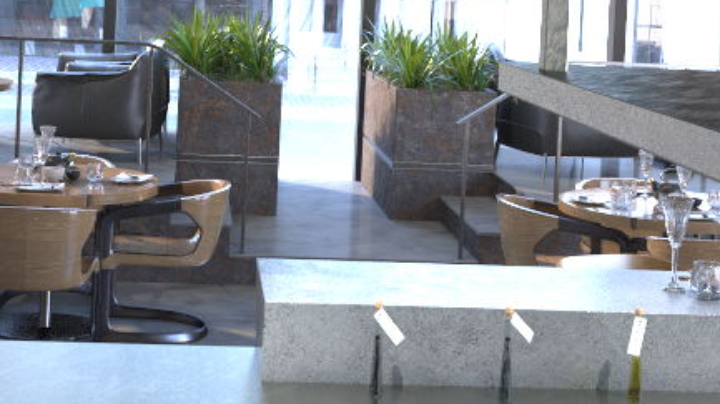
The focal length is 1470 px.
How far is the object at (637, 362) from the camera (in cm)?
333.5
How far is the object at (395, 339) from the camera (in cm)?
325.9
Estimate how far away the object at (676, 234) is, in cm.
368.4
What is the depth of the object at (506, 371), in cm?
330.4
